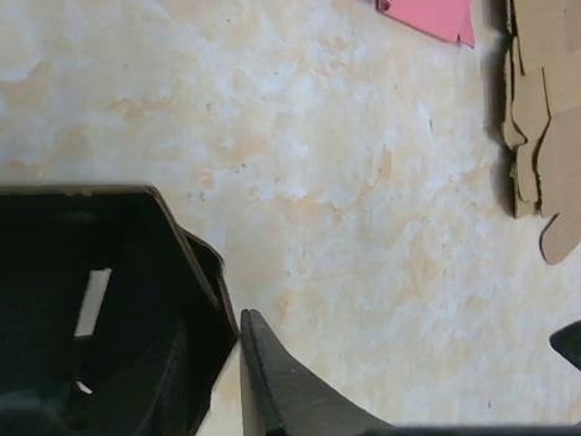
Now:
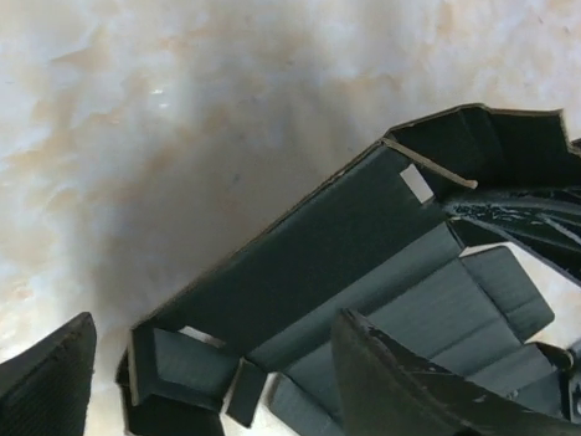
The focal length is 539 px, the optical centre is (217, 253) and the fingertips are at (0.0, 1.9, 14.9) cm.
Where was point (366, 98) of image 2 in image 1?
[309, 222]
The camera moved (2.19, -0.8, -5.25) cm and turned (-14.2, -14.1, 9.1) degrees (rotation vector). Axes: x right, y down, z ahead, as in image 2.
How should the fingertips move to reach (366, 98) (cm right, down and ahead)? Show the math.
Same point in image 1: (309, 222)
Lens distortion: small
With the camera's turn undone = (309, 222) rotated by (14.2, 14.1, -9.1) degrees = (445, 47)
Disparity in x = 445 - 366 = 79 px
Pixels from centre = 445 - 217 = 228 px
Depth = (focal length * move right - pixels from centre * move ahead) / disparity = (539 * 2.19 - 228 * (-5.25)) / 79 = (1180.41 - (-1197)) / 79 = 2377.41 / 79 = 30.1 cm
Right of the camera = (x - centre x) * depth / focal length = (366 - 217) * 30.1 / 539 = 8.3 cm
Down from the camera = (y - centre y) * depth / focal length = (98 - 253) * 30.1 / 539 = -8.7 cm
Offset = (right, down, depth) - fingertips = (8.3, -8.7, 30.1) - (0.0, 1.9, 14.9) = (8.3, -10.6, 15.2) cm
Is that point where the fingertips would close? no
